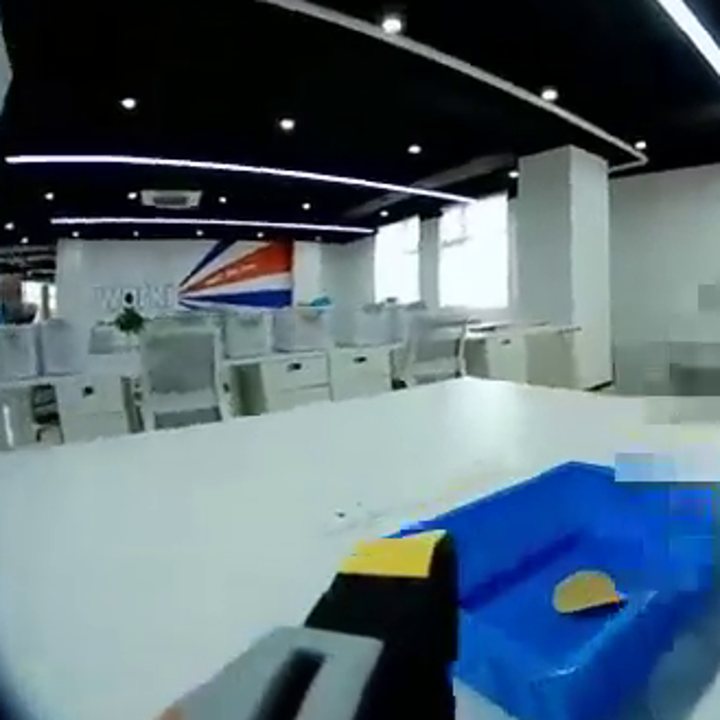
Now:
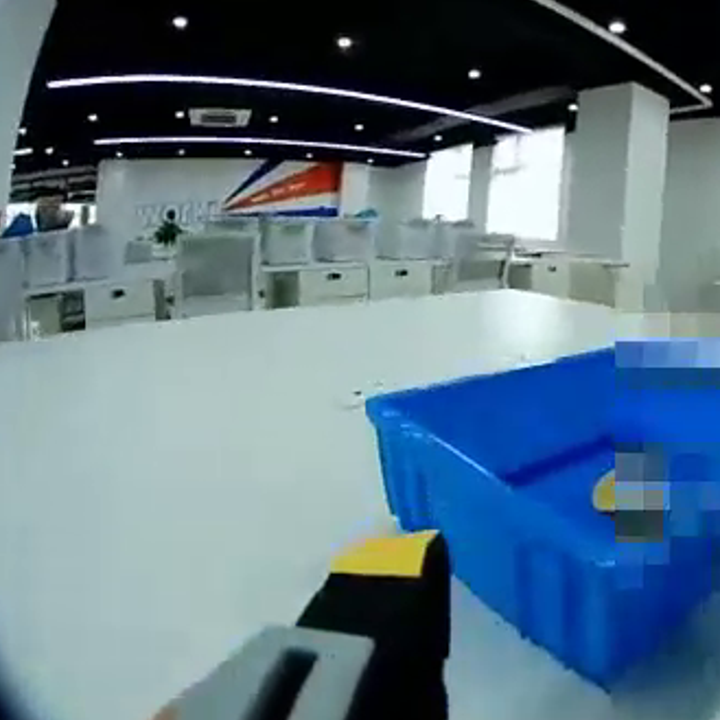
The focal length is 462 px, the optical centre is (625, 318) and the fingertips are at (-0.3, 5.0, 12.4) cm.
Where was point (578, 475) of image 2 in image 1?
[542, 581]
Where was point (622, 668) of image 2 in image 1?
out of view
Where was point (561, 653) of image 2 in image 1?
out of view
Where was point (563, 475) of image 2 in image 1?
[529, 583]
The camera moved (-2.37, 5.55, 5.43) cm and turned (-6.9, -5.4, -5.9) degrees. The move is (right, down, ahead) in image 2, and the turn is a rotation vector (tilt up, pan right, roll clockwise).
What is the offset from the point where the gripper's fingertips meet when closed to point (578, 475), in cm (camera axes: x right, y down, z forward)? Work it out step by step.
In image 1: (542, 581)
Lens distortion: too large to triangulate
Depth ≈ 29.4 cm
Right of the camera ≈ -3.1 cm
Down from the camera ≈ 10.4 cm
Offset = (right, down, depth) - fingertips = (-3.1, 10.4, 29.4) - (-0.3, 5.0, 12.4) = (-2.8, 5.4, 17.0) cm
Would the fingertips close on that exact spot? no
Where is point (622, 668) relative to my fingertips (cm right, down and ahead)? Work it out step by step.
In image 1: out of view, so can't triangulate
Depth ≈ 13.4 cm
Right of the camera ≈ -0.1 cm
Down from the camera ≈ 12.9 cm
Offset = (right, down, depth) - fingertips = (-0.1, 12.9, 13.4) - (-0.3, 5.0, 12.4) = (0.2, 7.9, 1.0) cm
Would the fingertips close on that exact spot? no
